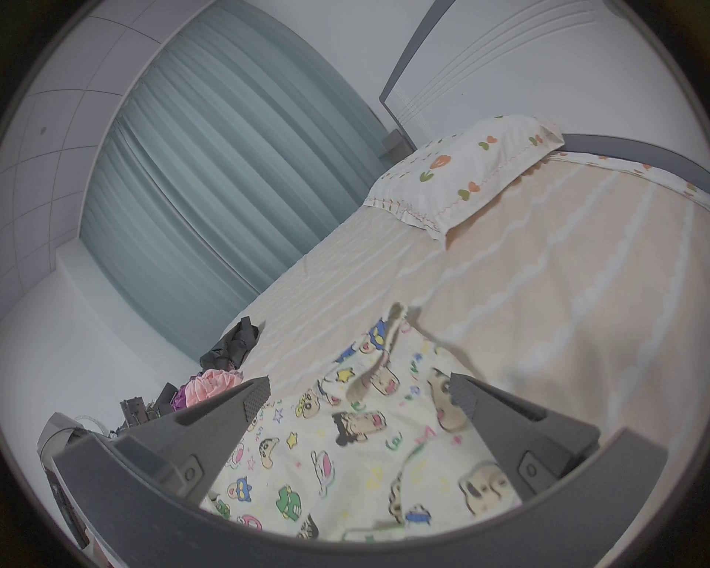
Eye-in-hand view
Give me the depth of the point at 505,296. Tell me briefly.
Roughly 172 mm from the viewpoint.
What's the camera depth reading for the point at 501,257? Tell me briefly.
I'd say 209 mm.
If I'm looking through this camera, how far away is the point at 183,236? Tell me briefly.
I'd estimate 1301 mm.
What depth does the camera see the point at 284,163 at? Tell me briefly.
The point at 284,163 sits about 1191 mm away.
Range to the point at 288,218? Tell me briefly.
Approximately 1375 mm.
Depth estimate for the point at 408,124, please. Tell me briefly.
Close to 792 mm.
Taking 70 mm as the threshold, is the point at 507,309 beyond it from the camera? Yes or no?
yes
